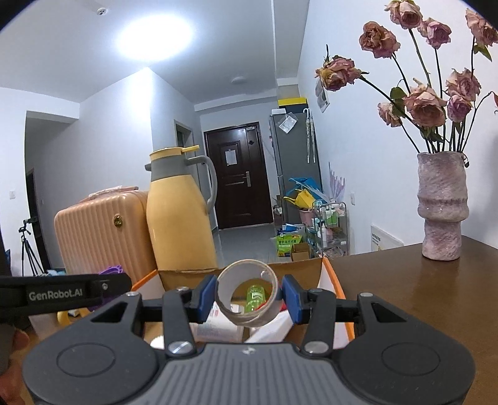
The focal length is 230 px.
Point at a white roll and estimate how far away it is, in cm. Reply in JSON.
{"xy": [239, 272], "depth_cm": 14.5}
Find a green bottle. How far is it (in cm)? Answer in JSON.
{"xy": [255, 297], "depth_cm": 35.6}
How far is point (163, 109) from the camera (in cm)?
283.4
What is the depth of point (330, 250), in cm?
199.5
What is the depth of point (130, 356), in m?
0.047
